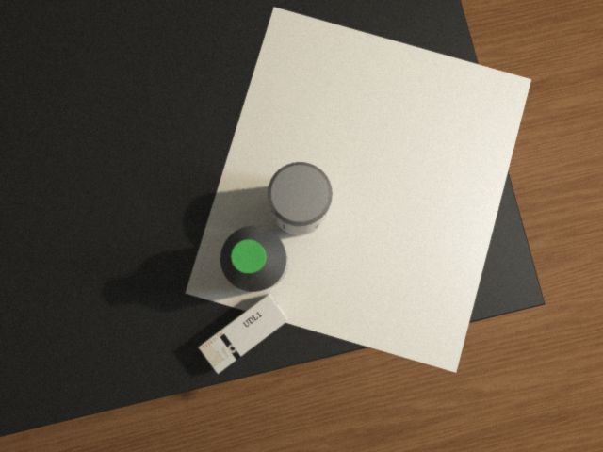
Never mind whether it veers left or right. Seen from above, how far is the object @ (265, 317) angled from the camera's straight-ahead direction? 48°
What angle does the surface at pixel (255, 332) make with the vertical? 90°
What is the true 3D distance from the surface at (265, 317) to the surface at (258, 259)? 15 centimeters
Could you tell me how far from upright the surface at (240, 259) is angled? 90°
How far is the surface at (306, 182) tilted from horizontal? 0°
